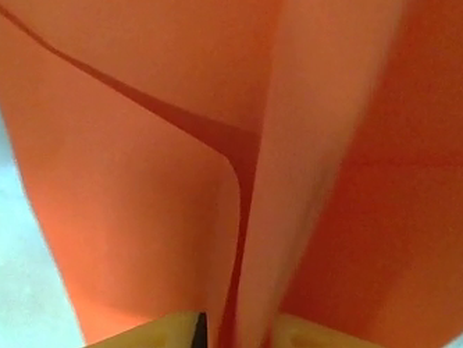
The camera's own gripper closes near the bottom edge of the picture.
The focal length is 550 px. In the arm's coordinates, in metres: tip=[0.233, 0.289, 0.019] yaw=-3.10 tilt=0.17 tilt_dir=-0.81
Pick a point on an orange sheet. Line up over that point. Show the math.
Orange sheet: pixel (327, 49)
Where the gripper would land: (230, 338)
Error right in the image ≈ 0.015 m
Error up in the image ≈ 0.047 m
Image right, in the arm's axes = (cos(yaw), sin(yaw)) = (cos(-3.10), sin(-3.10)) = (-0.999, -0.042)
Image up, in the arm's axes = (-sin(yaw), cos(yaw)) = (0.042, -0.999)
Move = error right × image right + error up × image up = 0.015 × (-0.999, -0.042) + 0.047 × (0.042, -0.999) = (-0.013, -0.048) m
Goal = tip + move = (0.233, 0.289) + (-0.013, -0.048) = (0.220, 0.241) m
Length of the move = √((-0.013)² + (-0.048)²) = 0.050 m
Lined up already (within 0.02 m)? 0.050 ≥ 0.02, so no
